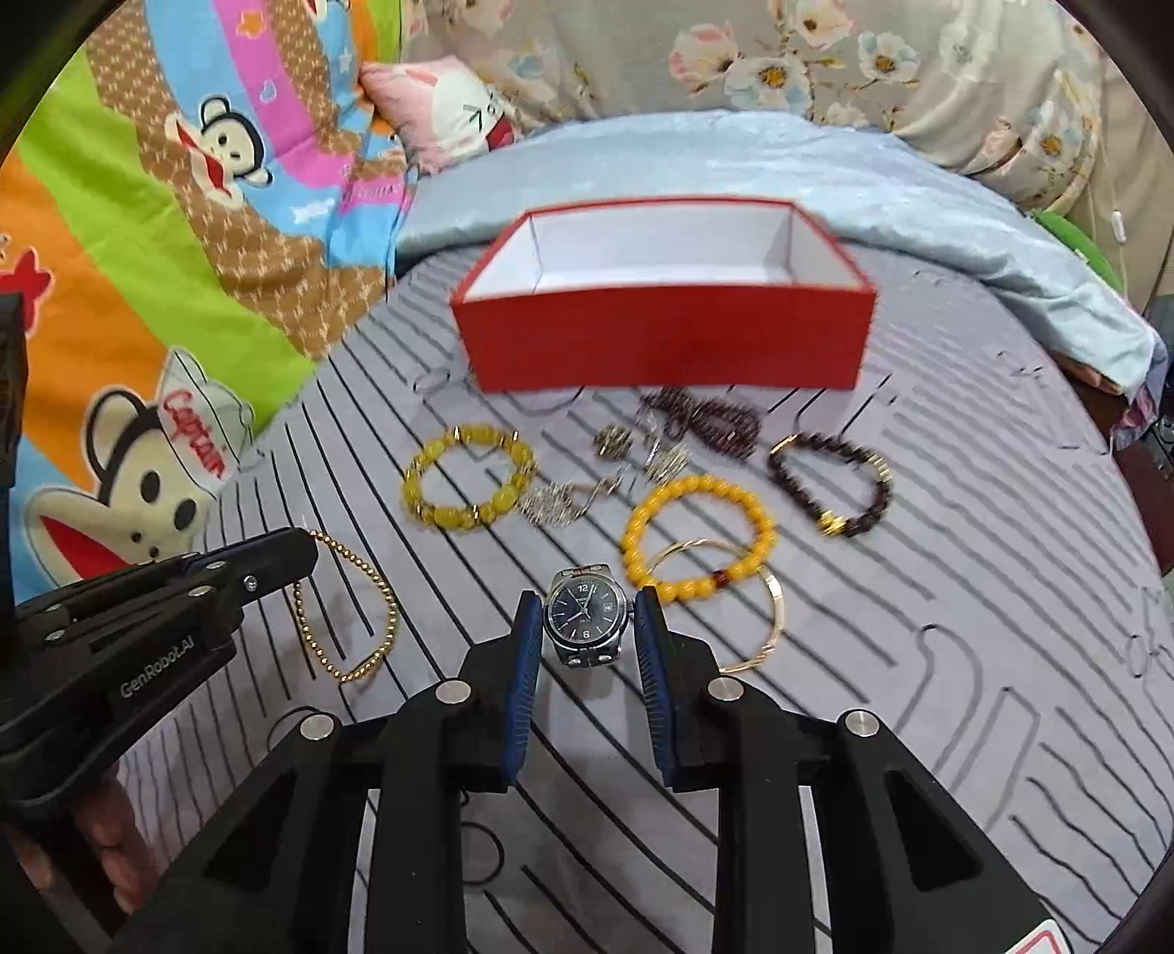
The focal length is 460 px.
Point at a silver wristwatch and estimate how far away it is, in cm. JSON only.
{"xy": [588, 610], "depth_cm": 12.1}
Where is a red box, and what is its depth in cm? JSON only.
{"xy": [695, 289], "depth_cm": 19.9}
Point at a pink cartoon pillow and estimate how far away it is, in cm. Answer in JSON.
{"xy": [446, 117], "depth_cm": 70.0}
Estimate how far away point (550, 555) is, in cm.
19.7
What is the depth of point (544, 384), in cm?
25.9
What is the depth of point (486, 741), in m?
0.07
